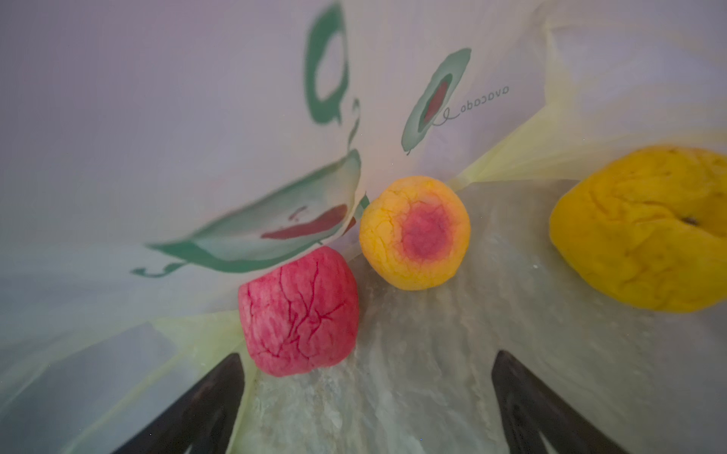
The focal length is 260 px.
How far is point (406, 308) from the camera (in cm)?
16.8
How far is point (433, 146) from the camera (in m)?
0.200
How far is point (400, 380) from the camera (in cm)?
15.6
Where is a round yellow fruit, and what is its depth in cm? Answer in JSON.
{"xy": [640, 223], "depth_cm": 11.2}
